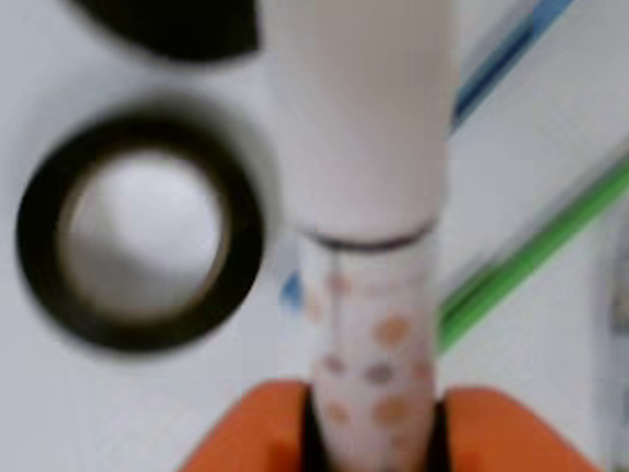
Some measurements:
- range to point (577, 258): 0.26 meters.
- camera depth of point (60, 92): 0.23 meters.
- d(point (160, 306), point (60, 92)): 0.07 meters.
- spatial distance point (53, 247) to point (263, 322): 0.06 meters.
